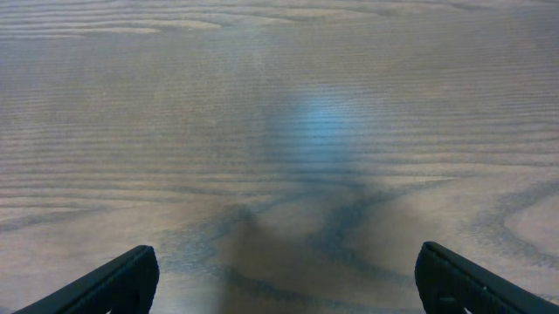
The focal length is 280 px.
What depth would a depth sensor at the camera report for the spot at (259, 255)?
approx. 184 mm

Nearer to camera: the spot at (346, 268), or the spot at (481, 107)?
the spot at (346, 268)

which one closer to camera, the spot at (243, 83) or the spot at (284, 225)?
the spot at (284, 225)

Now find how far the spot at (284, 225) is from the spot at (224, 127).
approx. 93 mm

Please verify whether the lens is less than 600 mm from the spot at (227, 75). Yes or no?
yes

Estimate depth: the spot at (224, 127).
approx. 229 mm

